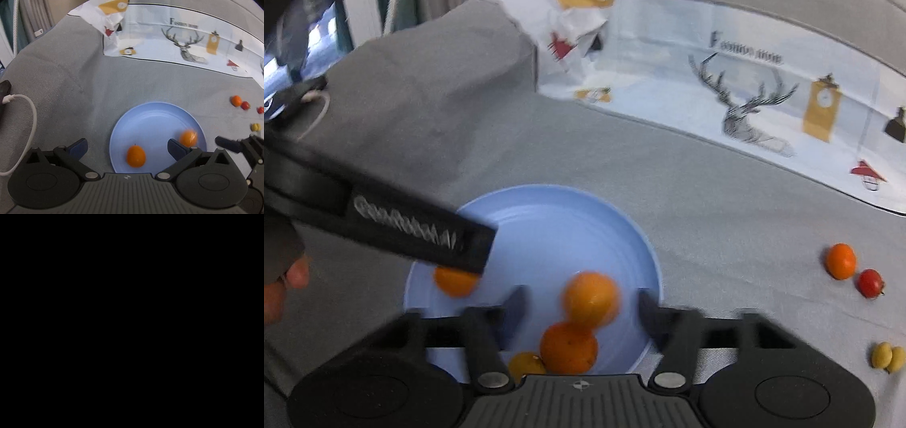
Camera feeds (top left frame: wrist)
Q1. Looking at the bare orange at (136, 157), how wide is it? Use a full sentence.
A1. In reality, the bare orange at (136, 157) is 3.4 centimetres wide.

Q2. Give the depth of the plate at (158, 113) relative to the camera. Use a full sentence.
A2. From where the picture was taken, the plate at (158, 113) is about 25.8 centimetres away.

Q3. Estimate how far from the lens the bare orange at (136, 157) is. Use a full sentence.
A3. Looking through the camera, the bare orange at (136, 157) is about 19.3 centimetres away.

